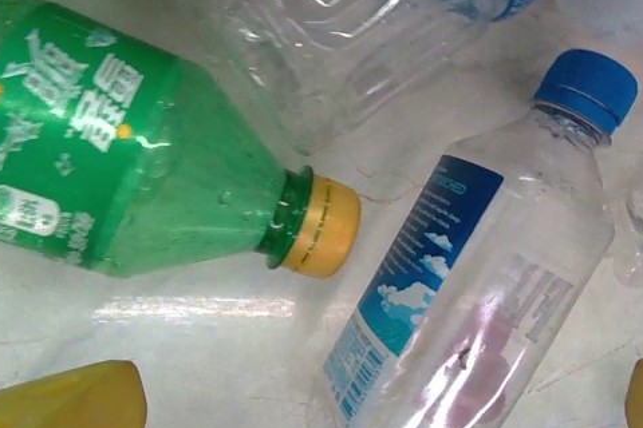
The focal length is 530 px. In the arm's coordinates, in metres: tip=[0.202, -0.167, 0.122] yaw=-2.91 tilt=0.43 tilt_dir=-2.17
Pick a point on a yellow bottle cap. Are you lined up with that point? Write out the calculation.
Yellow bottle cap: pixel (322, 249)
Going straight down, the gripper lands at: (312, 277)
Error right in the image ≈ 0.002 m
Error up in the image ≈ 0.010 m
Image right, in the arm's axes = (cos(yaw), sin(yaw)) = (cos(-2.91), sin(-2.91)) = (-0.973, -0.230)
Image up, in the arm's axes = (-sin(yaw), cos(yaw)) = (0.230, -0.973)
Move = error right * image right + error up * image up = 0.002 * (-0.973, -0.230) + 0.010 * (0.230, -0.973) = (0.000, -0.010) m
New position = tip + move = (0.202, -0.167) + (0.000, -0.010) = (0.202, -0.177) m
Distance to move = sqrt(0.000^2 + (-0.010)^2) = 0.010 m
Lined up (within 0.02 m)? 0.010 < 0.02, so yes
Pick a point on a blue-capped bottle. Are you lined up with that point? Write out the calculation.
Blue-capped bottle: pixel (500, 245)
Going straight down, the gripper lands at: (312, 277)
Error right in the image ≈ 0.053 m
Error up in the image ≈ 0.009 m
Image right, in the arm's axes = (cos(yaw), sin(yaw)) = (cos(-2.91), sin(-2.91)) = (-0.973, -0.230)
Image up, in the arm's axes = (-sin(yaw), cos(yaw)) = (0.230, -0.973)
Move = error right * image right + error up * image up = 0.053 * (-0.973, -0.230) + 0.009 * (0.230, -0.973) = (-0.049, -0.021) m
New position = tip + move = (0.202, -0.167) + (-0.049, -0.021) = (0.153, -0.188) m
Distance to move = sqrt((-0.049)^2 + (-0.021)^2) = 0.053 m
Lined up (within 0.02 m)? 0.053 >= 0.02, so no
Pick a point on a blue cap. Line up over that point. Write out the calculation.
Blue cap: pixel (586, 82)
Going straight down, the gripper lands at: (312, 277)
Error right in the image ≈ 0.091 m
Error up in the image ≈ 0.057 m
Image right, in the arm's axes = (cos(yaw), sin(yaw)) = (cos(-2.91), sin(-2.91)) = (-0.973, -0.230)
Image up, in the arm's axes = (-sin(yaw), cos(yaw)) = (0.230, -0.973)
Move = error right * image right + error up * image up = 0.091 * (-0.973, -0.230) + 0.057 * (0.230, -0.973) = (-0.075, -0.076) m
New position = tip + move = (0.202, -0.167) + (-0.075, -0.076) = (0.127, -0.243) m
Distance to move = sqrt((-0.075)^2 + (-0.076)^2) = 0.107 m
Lined up to begin with (within 0.02 m)? 0.107 >= 0.02, so no
